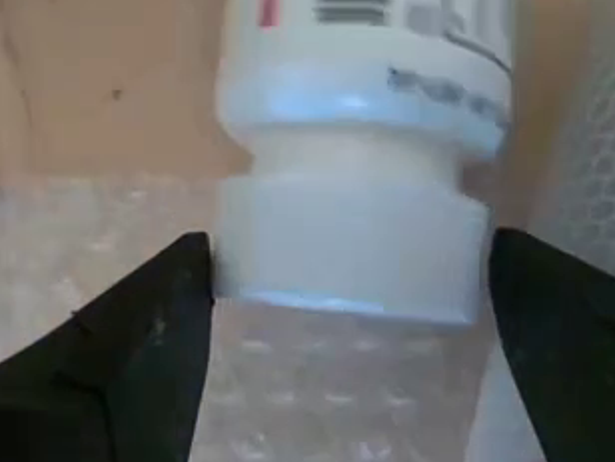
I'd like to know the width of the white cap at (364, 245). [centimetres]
About 1.9 centimetres
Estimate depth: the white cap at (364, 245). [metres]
About 0.090 metres
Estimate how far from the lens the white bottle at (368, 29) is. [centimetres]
About 9.1 centimetres
